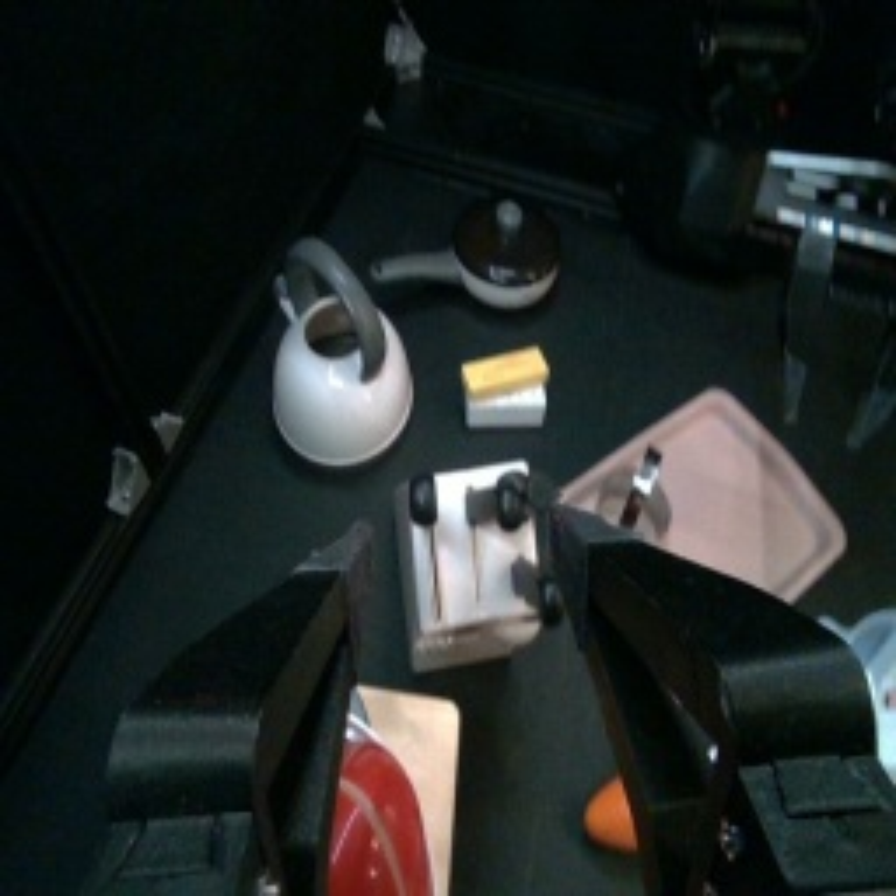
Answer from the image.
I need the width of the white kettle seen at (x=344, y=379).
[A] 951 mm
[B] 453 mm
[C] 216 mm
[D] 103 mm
D

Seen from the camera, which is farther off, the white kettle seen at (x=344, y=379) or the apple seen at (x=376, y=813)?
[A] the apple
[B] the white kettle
B

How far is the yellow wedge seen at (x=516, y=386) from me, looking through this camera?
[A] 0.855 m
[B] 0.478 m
B

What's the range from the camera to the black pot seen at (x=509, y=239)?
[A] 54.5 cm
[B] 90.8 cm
A

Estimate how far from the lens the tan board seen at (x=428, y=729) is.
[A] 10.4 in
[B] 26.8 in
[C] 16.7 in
A

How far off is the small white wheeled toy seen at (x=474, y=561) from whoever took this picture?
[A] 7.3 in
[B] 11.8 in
B

